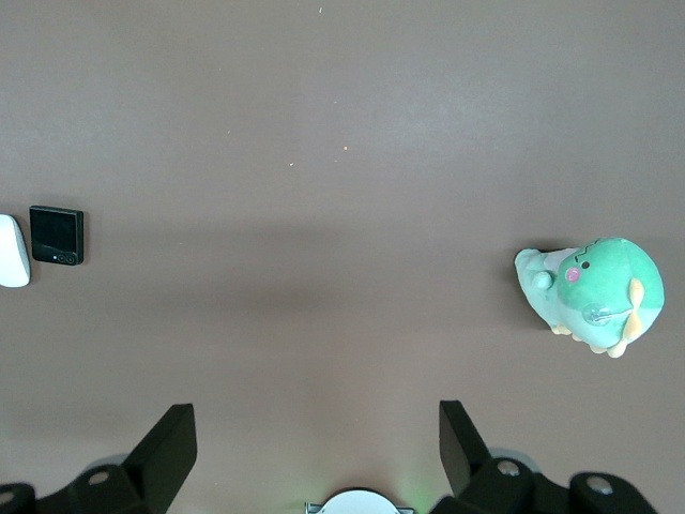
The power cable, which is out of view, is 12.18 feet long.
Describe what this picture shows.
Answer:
Two black gripper fingers reach in from the bottom over a plain grey-brown surface, with a teal plush toy on the right, a small square black device and a partly visible white object on the left, and part of a round white object at the bottom.
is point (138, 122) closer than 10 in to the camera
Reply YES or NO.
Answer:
NO
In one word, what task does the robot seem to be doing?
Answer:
Unclear
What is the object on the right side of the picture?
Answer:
A teal plush toy
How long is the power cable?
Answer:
The power cable is 12.18 feet long.
